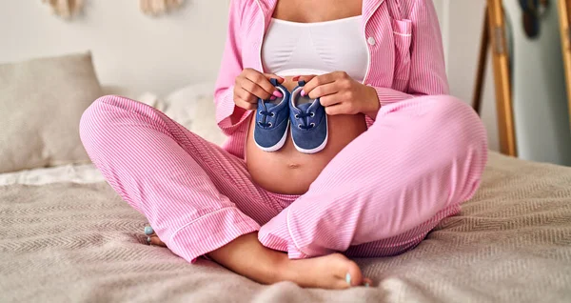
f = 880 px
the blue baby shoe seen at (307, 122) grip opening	0.06 m
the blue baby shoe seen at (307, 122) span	0.12 m
